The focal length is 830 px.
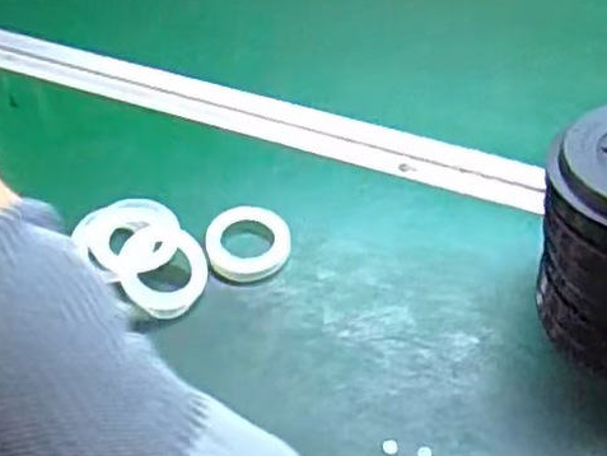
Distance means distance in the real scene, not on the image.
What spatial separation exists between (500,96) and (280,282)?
1.058 metres

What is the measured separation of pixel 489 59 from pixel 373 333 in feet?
3.414

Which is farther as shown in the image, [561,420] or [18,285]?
[561,420]

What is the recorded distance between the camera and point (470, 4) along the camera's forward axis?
1401 millimetres

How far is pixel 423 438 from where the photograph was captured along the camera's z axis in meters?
0.498

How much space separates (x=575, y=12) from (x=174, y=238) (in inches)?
40.23

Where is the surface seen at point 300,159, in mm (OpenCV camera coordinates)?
(-2, -55, 667)

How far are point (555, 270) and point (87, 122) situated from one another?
39.6 centimetres

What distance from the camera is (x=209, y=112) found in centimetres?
69.0

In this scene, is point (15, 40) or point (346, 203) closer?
point (346, 203)

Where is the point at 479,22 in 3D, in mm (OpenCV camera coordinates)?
(301, -353, 1424)

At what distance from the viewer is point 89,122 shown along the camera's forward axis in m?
0.697

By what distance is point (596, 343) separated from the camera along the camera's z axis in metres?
0.520

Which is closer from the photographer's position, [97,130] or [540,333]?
[540,333]

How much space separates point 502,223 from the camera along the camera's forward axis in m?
0.612

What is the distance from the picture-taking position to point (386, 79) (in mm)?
1577

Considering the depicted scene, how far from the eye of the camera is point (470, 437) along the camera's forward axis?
49.9 centimetres

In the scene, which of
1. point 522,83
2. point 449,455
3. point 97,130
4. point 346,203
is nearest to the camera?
point 449,455

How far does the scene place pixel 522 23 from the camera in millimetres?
1411

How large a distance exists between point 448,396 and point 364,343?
2.50 inches

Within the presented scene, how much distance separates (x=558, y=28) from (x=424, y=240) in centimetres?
92.9

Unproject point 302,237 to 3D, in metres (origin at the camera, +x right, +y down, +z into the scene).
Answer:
(-0.001, 0.007, 0.598)

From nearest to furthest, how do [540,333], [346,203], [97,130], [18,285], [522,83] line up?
[18,285], [540,333], [346,203], [97,130], [522,83]
